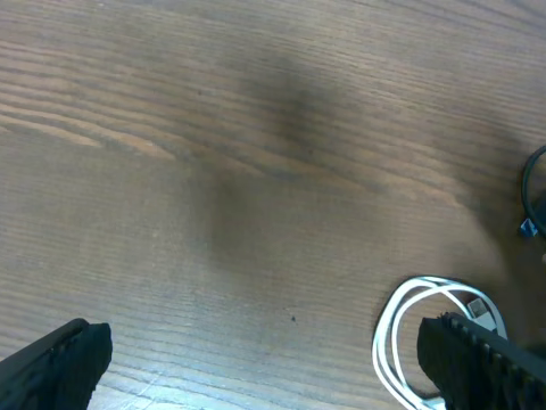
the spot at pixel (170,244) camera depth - 28.5 centimetres
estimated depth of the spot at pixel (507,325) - 30.0 centimetres
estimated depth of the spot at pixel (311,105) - 32.8 centimetres
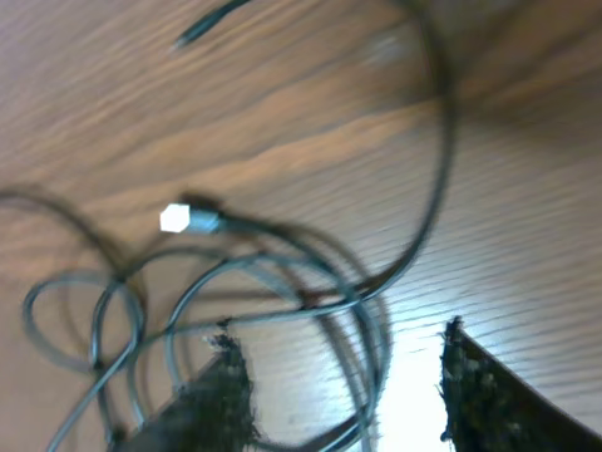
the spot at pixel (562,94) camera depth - 16.6 centimetres
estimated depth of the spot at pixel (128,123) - 25.1 centimetres
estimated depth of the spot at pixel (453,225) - 19.0 centimetres
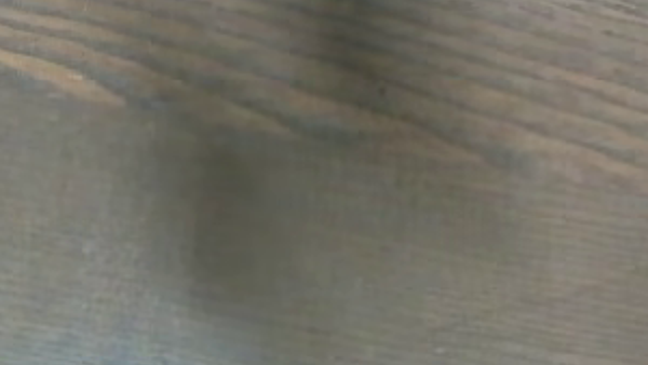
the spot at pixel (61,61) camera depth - 30.2 centimetres
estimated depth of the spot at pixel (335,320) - 28.9 centimetres
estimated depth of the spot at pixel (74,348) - 27.2 centimetres
